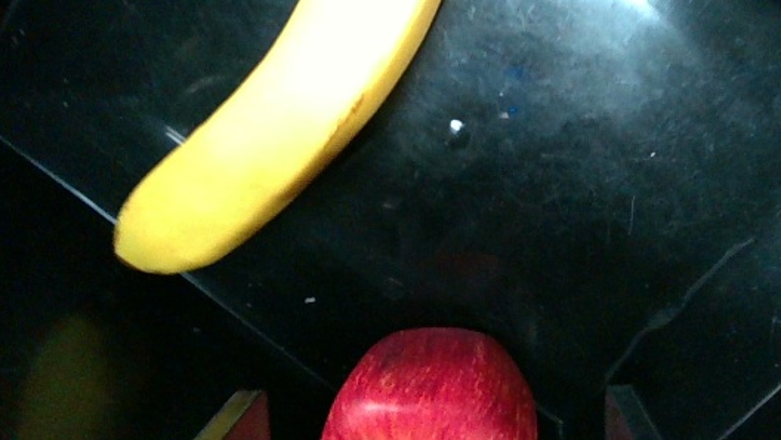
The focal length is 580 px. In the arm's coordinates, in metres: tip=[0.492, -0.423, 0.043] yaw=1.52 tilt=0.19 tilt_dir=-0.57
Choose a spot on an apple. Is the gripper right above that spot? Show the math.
Apple: pixel (431, 428)
Going straight down, the gripper lands at: (440, 401)
Offset right in the picture ≈ -0.001 m
Offset up in the picture ≈ -0.001 m
Picture right, in the arm's axes = (cos(yaw), sin(yaw)) = (cos(1.52), sin(1.52)) = (0.051, 0.999)
Picture up, in the arm's axes = (-sin(yaw), cos(yaw)) = (-0.999, 0.051)
Move = offset right × picture right + offset up × picture up = -0.001 × (0.051, 0.999) + (-0.001) × (-0.999, 0.051) = (0.001, -0.001) m
Goal = tip + move = (0.492, -0.423) + (0.001, -0.001) = (0.493, -0.424) m
Distance to move = √(0.001² + (-0.001)²) = 0.001 m
Lined up (within 0.02 m)? 0.001 < 0.02, so yes
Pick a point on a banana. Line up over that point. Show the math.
Banana: pixel (351, 36)
Going straight down, the gripper lands at: (440, 401)
Offset right in the picture ≈ -0.023 m
Offset up in the picture ≈ 0.102 m
Picture right, in the arm's axes = (cos(yaw), sin(yaw)) = (cos(1.52), sin(1.52)) = (0.051, 0.999)
Picture up, in the arm's axes = (-sin(yaw), cos(yaw)) = (-0.999, 0.051)
Move = offset right × picture right + offset up × picture up = -0.023 × (0.051, 0.999) + 0.102 × (-0.999, 0.051) = (-0.103, -0.018) m
Goal = tip + move = (0.492, -0.423) + (-0.103, -0.018) = (0.389, -0.441) m
Distance to move = √((-0.103)² + (-0.018)²) = 0.105 m
Lined up already (within 0.02 m)? 0.105 ≥ 0.02, so no
